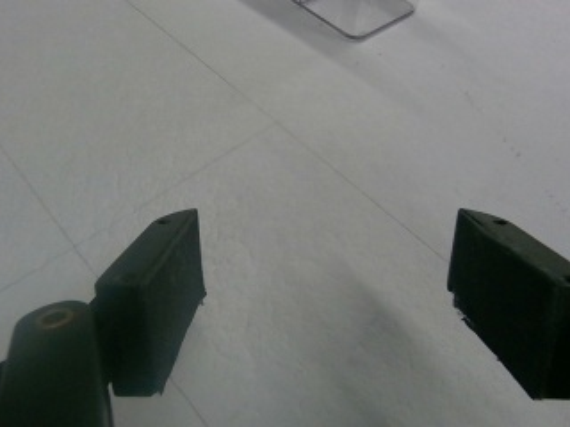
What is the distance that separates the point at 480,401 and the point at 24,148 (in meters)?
0.19

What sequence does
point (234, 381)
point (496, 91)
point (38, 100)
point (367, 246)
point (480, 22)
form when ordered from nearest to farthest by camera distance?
point (234, 381) < point (367, 246) < point (38, 100) < point (496, 91) < point (480, 22)

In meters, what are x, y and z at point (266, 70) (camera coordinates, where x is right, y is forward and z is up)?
(-0.009, 0.191, 0.071)

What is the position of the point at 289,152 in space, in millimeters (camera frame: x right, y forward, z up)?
(2, 165, 26)

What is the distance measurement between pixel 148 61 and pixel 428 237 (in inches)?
5.99

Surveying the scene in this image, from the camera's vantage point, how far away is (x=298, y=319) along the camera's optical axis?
0.13 m

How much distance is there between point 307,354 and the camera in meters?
0.12

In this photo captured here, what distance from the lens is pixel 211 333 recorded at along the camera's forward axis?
12.3 centimetres

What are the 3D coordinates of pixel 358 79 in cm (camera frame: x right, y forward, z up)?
(3.7, 19.4, 6.8)

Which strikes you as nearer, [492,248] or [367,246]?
[492,248]

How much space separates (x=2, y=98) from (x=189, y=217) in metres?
0.14

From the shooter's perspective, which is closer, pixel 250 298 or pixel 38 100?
pixel 250 298

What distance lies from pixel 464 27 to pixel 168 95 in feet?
0.58

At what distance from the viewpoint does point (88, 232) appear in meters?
0.14

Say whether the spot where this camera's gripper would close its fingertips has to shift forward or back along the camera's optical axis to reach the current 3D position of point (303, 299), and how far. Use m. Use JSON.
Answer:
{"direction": "forward", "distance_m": 0.019}

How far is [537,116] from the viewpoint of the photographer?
0.19 metres

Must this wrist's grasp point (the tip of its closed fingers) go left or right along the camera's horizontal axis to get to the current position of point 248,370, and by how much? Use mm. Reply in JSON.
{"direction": "left", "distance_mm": 22}

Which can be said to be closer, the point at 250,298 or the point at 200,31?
the point at 250,298

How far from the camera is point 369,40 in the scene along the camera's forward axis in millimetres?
212

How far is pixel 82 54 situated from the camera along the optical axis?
187 millimetres

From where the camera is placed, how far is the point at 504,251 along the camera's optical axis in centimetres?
7.7

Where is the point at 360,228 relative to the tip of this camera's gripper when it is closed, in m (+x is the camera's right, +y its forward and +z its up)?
(0.018, 0.035, 0.001)

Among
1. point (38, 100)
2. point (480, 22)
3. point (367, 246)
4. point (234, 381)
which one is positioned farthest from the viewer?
point (480, 22)

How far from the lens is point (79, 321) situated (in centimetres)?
6.3

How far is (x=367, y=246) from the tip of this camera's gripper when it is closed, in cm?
3.8

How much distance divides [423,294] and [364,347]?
3.0 cm
